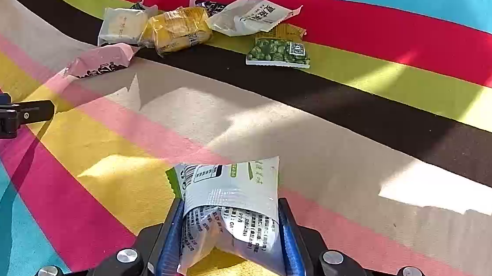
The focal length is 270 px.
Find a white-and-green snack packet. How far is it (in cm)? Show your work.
Location: (232, 198)
Edge pixels: (184, 221), (278, 216)
Apparent size = sqrt((278 - 184)**2 + (221 - 216)**2) = 94 px
Actual size ~ 3.6 cm
Depth = focal length * actual size / apparent size = 270 * 3.6 / 94 = 10.3 cm
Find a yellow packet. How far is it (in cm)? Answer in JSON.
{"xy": [180, 29], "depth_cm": 23.3}
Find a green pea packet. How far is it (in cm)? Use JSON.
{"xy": [279, 51], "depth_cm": 20.9}
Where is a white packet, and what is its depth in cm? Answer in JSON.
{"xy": [250, 17], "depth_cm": 22.6}
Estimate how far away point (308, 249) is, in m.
0.081
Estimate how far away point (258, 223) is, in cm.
9.4
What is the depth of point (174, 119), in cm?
18.8
